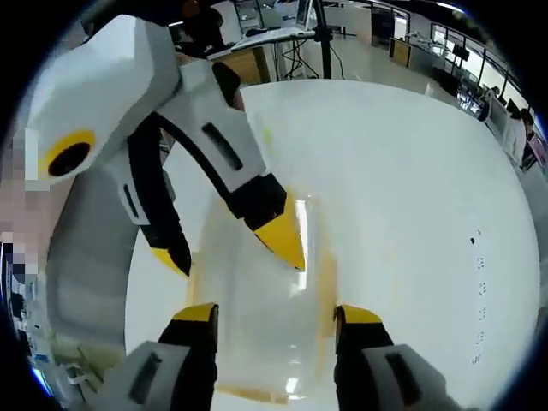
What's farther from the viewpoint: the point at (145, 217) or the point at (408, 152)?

the point at (408, 152)

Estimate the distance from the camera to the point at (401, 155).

approximately 9.6 inches

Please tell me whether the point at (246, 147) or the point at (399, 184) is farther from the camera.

the point at (399, 184)

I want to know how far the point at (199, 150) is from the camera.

approximately 3.0 inches

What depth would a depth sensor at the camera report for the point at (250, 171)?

approximately 3.4 inches

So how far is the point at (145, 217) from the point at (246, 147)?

approximately 3.2 inches

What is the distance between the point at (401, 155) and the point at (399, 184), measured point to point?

approximately 2.8 inches

